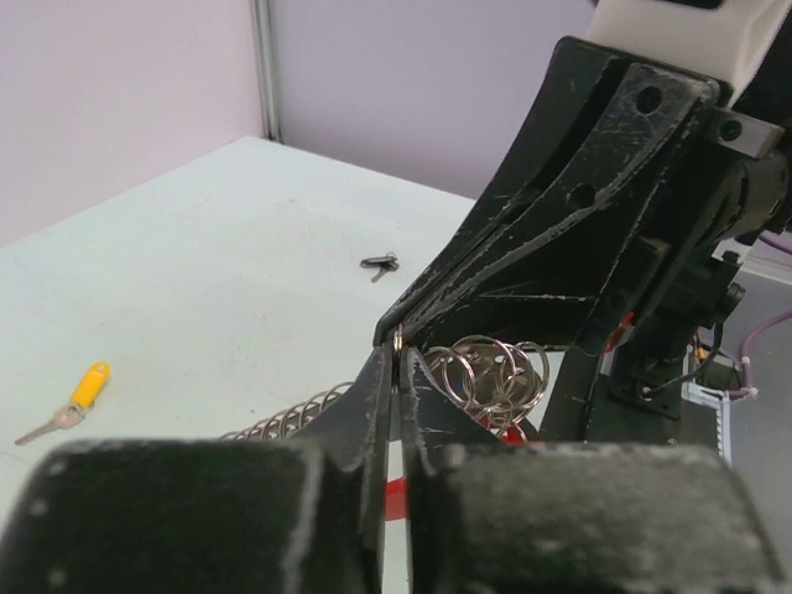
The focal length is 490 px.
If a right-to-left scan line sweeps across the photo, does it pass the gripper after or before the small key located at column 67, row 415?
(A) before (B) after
A
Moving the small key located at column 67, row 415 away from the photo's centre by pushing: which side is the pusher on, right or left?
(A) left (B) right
B
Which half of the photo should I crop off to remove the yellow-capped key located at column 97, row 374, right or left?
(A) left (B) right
A
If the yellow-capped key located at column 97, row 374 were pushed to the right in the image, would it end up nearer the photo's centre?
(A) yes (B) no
A
